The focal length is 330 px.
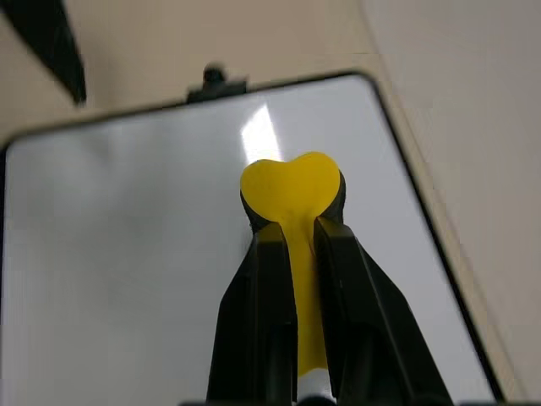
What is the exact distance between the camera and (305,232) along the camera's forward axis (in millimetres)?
101

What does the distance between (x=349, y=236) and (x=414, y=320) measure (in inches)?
0.95

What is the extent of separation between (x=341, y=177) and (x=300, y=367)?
6.0cm

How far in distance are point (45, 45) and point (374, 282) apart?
136 millimetres

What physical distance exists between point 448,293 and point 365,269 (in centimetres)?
7.8

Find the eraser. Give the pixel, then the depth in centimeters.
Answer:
(292, 189), 10.9 centimeters

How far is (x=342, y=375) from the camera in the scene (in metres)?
0.069

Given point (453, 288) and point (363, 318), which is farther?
point (453, 288)

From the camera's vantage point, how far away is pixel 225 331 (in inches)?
2.52

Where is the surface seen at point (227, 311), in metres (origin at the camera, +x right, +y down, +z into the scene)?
(-0.008, 0.022, 0.067)

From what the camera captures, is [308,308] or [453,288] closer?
[308,308]

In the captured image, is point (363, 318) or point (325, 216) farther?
point (325, 216)

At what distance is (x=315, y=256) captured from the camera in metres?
0.093

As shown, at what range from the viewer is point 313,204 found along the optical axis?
10.6 centimetres

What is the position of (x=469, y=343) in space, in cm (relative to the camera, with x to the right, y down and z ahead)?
(7.5, 5.2, 12.2)

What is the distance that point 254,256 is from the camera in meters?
0.078

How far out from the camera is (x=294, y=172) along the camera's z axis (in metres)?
0.113

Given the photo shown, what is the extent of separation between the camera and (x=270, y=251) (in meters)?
0.077
